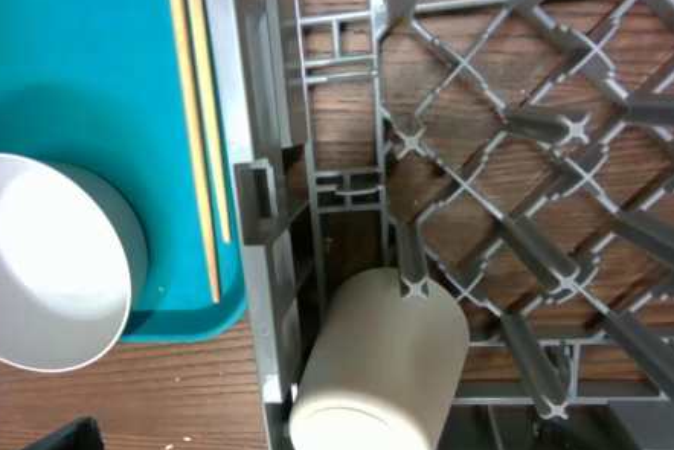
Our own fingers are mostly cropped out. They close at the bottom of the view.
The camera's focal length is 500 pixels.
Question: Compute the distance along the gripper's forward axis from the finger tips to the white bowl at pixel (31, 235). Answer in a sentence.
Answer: Along the gripper's pointing direction, the white bowl at pixel (31, 235) lies ahead of the fingertips by 0.203m.

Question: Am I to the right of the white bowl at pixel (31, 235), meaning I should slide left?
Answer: Yep.

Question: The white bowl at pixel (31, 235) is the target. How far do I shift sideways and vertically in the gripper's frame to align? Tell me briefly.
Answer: Go 0.170m left and 0.036m down.

